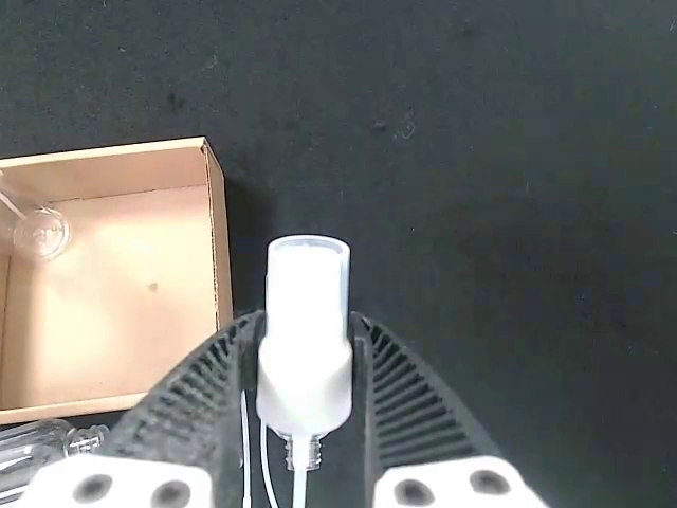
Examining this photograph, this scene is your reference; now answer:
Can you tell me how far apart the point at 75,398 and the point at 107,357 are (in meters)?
0.030

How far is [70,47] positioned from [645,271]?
435mm

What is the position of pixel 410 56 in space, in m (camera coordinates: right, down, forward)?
(0.057, -0.140, 0.350)

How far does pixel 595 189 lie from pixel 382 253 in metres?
0.145

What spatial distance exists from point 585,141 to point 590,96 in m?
0.035

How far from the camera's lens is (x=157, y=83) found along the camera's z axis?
355mm

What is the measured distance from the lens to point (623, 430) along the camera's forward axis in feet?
0.911

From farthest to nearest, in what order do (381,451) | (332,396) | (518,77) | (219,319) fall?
(518,77), (219,319), (332,396), (381,451)

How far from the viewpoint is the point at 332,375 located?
11.8 centimetres

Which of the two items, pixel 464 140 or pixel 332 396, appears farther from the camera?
pixel 464 140

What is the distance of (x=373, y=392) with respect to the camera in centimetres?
10.1

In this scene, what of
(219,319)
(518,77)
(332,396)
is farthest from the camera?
(518,77)

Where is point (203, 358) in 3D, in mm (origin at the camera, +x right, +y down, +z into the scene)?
(-29, 24, 108)

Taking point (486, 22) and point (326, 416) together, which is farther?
point (486, 22)

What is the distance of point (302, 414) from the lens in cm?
11.9

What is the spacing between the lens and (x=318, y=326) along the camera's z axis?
0.117 meters

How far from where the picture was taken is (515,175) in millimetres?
321

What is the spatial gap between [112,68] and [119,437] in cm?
34.7

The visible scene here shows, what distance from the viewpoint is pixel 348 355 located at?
12.1cm

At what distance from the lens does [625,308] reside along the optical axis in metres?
0.295

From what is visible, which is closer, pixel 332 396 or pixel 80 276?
pixel 332 396

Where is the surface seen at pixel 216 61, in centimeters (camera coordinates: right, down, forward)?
(-8.6, -13.9, 35.8)

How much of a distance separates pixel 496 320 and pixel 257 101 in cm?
22.2
